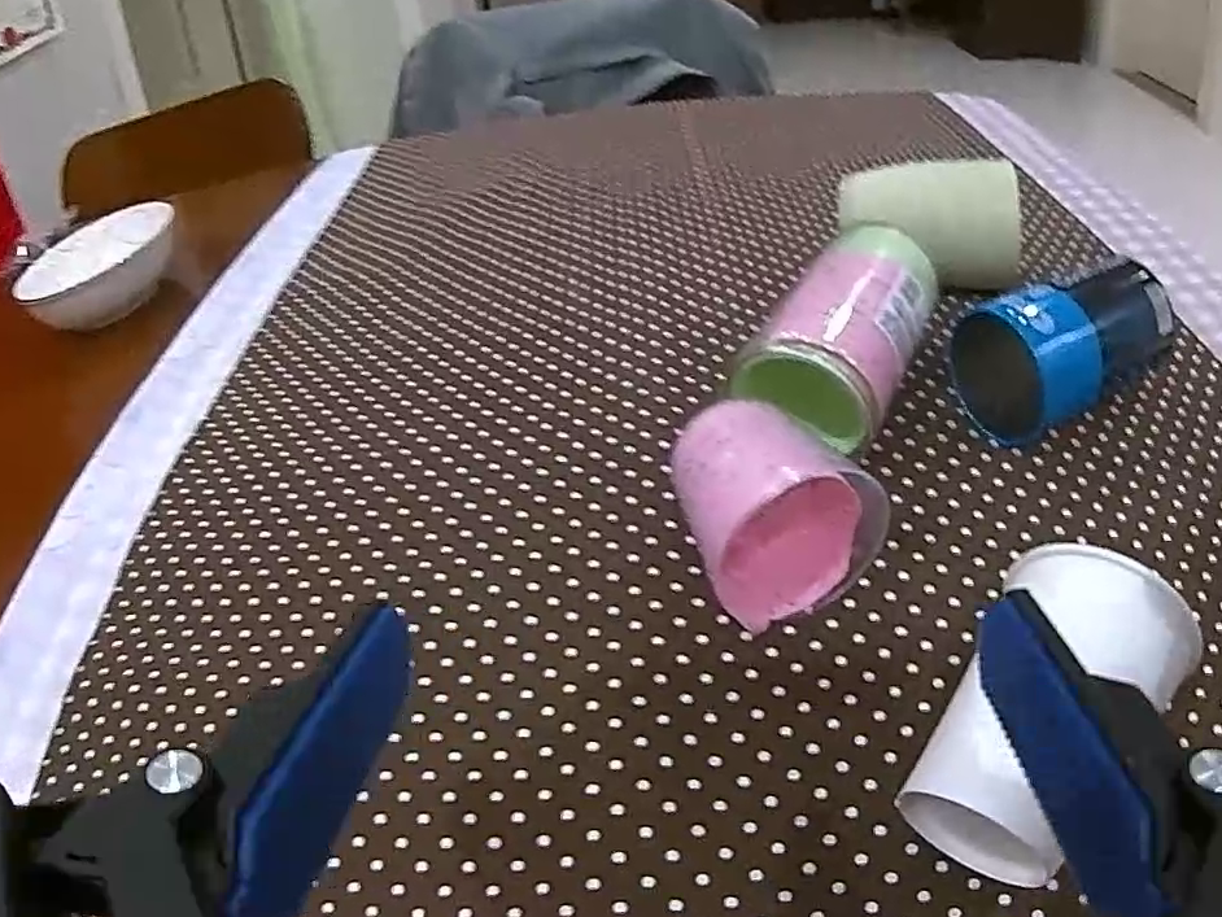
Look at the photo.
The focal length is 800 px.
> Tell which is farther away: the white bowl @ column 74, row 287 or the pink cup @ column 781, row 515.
the white bowl
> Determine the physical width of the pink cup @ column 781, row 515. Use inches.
around 2.4 in
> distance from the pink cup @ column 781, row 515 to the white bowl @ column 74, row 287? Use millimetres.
around 578 mm
